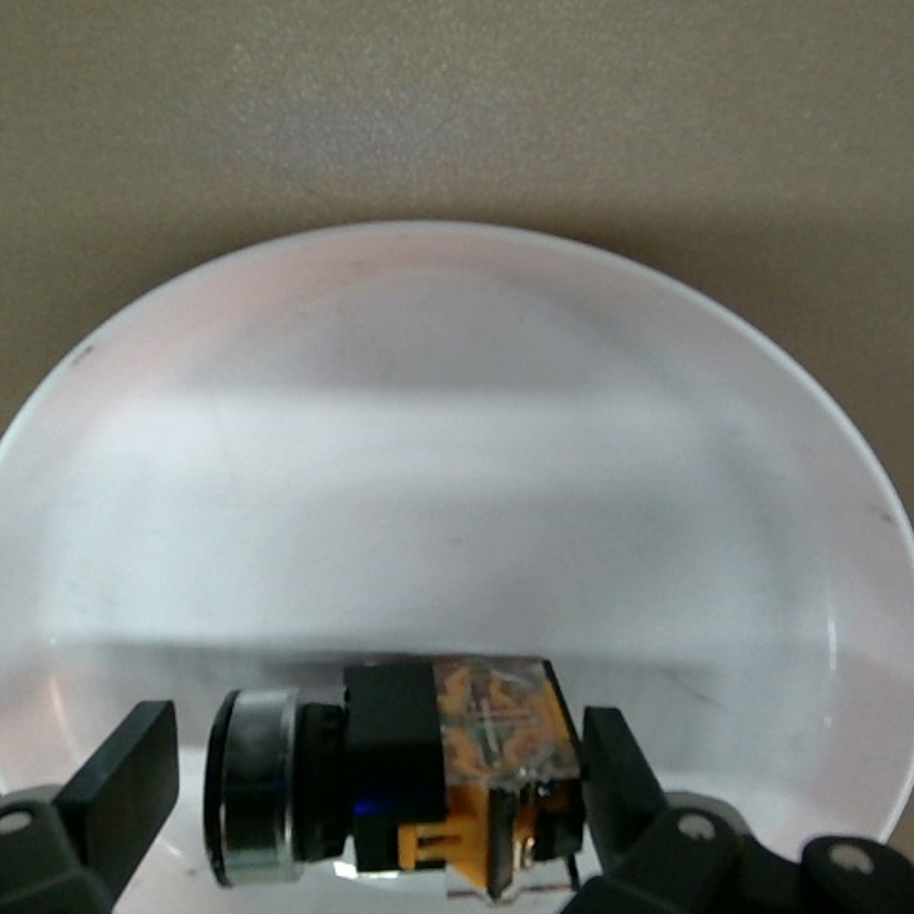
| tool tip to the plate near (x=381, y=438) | 6.8 cm |
